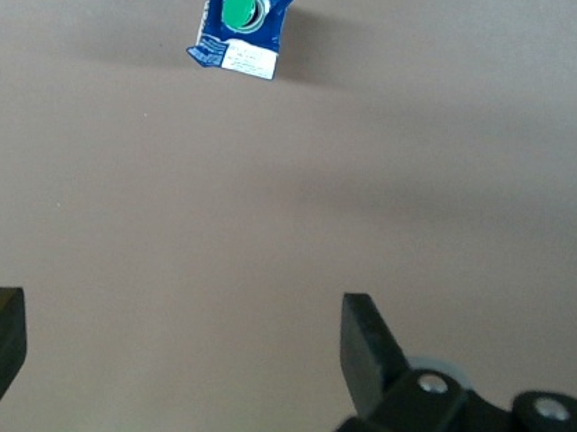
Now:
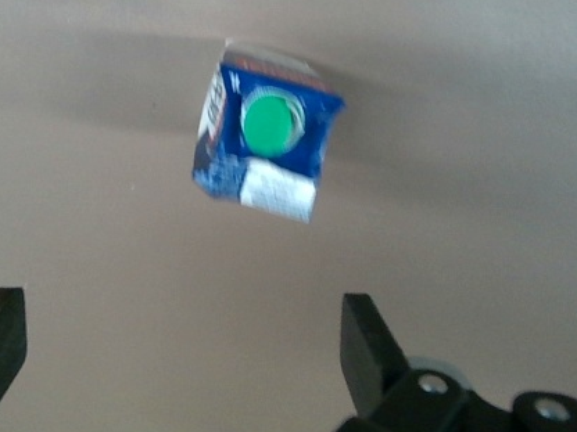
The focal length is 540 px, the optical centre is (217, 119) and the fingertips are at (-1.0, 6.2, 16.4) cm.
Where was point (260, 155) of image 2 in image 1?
[235, 32]
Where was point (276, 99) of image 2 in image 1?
out of view
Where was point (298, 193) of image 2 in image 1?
[264, 60]
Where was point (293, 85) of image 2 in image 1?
out of view
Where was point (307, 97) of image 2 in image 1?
out of view
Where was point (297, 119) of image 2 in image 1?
[261, 8]
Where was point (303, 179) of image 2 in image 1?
[267, 52]
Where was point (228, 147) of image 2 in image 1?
[212, 31]
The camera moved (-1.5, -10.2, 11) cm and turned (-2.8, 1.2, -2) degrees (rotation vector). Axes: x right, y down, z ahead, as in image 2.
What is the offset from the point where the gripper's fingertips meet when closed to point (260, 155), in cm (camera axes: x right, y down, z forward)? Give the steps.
Same point in image 1: (235, 32)
Lens distortion: small
Without the rotation = (235, 32) rotated by (2.8, -1.2, 2) degrees = (227, 5)
Disparity in y = 5 - 155 = -150 px
Pixels from centre = 5 - 119 = -114 px
Depth = (focal length * move down - pixels from centre * move ahead) / disparity = (540 * (-10.2) - (-114) * 11) / (-150) = (-5508 - (-1254)) / (-150) = -4254 / (-150) = 28.4 cm
Right of the camera = (x - centre x) * depth / focal length = (260 - 217) * 28.4 / 540 = 2.3 cm
Down from the camera = (y - centre y) * depth / focal length = (155 - 119) * 28.4 / 540 = 1.9 cm
Offset = (right, down, depth) - fingertips = (2.3, 1.9, 28.4) - (-1.0, 6.2, 16.4) = (3.3, -4.3, 12.0) cm
Would the fingertips close on that exact spot? no
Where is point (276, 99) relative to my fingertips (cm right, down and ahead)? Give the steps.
Same point in image 1: out of view, so can't triangulate
Estimated depth: about 28.1 cm
Right of the camera = (x - centre x) * depth / focal length = (276 - 217) * 28.1 / 540 = 3.1 cm
Down from the camera = (y - centre y) * depth / focal length = (99 - 119) * 28.1 / 540 = -1.0 cm
Offset = (right, down, depth) - fingertips = (3.1, -1.0, 28.1) - (-1.0, 6.2, 16.4) = (4.1, -7.2, 11.7) cm
Would the fingertips close on that exact spot? no
